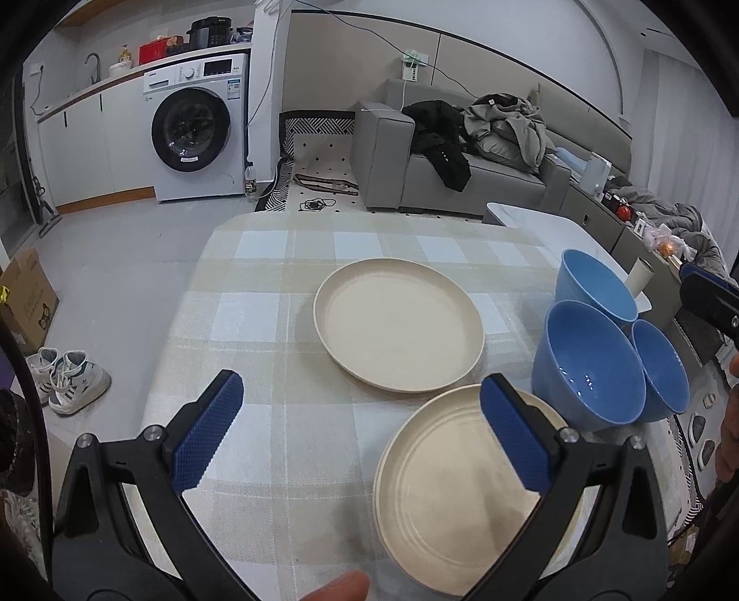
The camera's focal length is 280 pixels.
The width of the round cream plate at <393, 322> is 21.7 cm.
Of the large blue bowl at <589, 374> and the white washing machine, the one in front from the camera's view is the large blue bowl.
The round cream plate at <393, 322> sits 36.0 cm from the camera.
